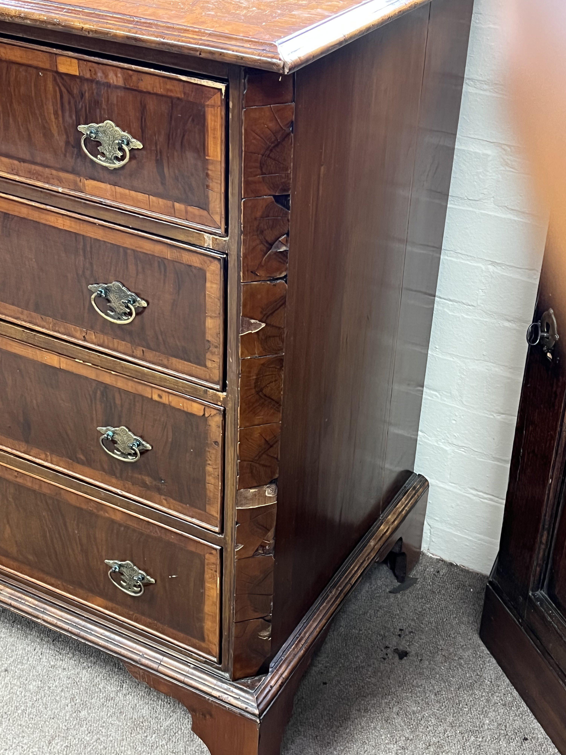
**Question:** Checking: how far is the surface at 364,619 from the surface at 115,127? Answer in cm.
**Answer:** Just about 112 cm.

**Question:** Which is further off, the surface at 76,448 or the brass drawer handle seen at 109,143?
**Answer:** That would be the surface at 76,448.

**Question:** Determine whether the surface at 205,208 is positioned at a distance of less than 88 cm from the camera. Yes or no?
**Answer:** No.

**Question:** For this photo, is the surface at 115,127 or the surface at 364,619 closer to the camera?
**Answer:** It's the surface at 115,127.

